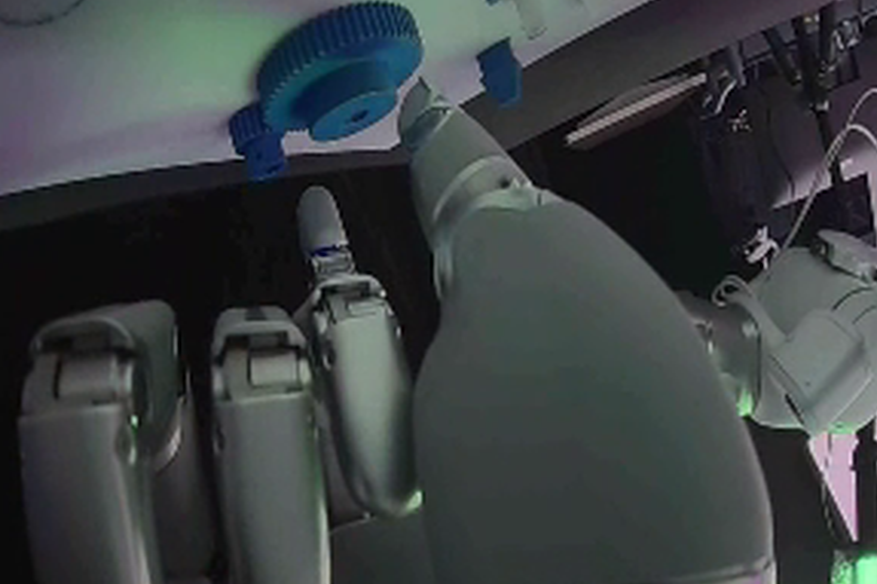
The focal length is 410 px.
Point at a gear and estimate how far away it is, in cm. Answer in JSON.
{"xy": [343, 84], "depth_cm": 12.7}
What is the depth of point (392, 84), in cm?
14.0
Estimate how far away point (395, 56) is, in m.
0.13
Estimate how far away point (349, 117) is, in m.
0.14
